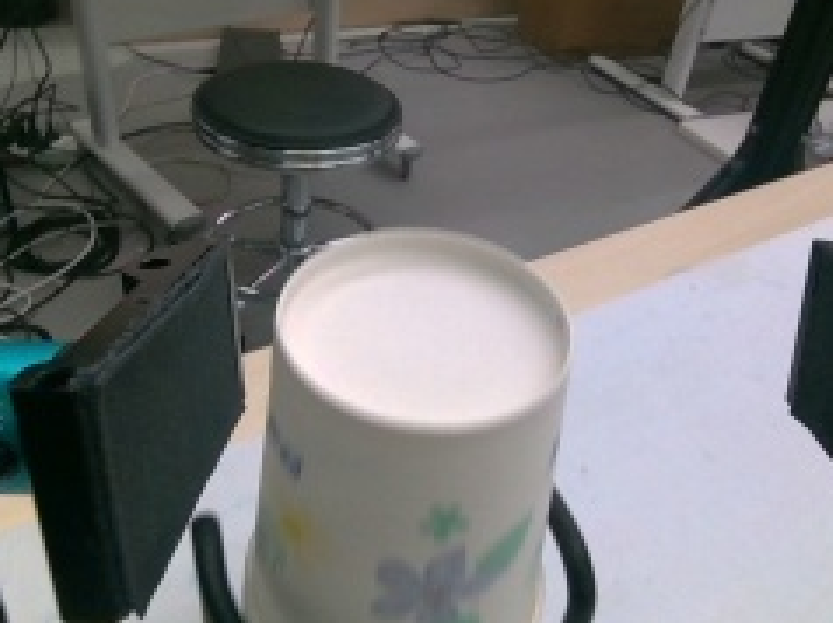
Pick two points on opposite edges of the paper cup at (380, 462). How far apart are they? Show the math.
Physical span ~ 5.1 cm
Endpoints: (268, 449), (549, 482)
Apparent span = sqrt((549 - 268)**2 + (482 - 449)**2) = 283 px
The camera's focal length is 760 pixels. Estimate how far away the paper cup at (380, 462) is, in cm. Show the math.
Depth = focal length * physical span / apparent span = 760 * 5.1 / 283 = 13.7 cm
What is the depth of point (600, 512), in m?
0.344
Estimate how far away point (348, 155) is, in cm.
108.0
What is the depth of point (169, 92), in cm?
208.2
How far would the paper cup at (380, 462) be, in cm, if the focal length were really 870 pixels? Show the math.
Depth = focal length * physical span / apparent span = 870 * 5.1 / 283 = 15.7 cm
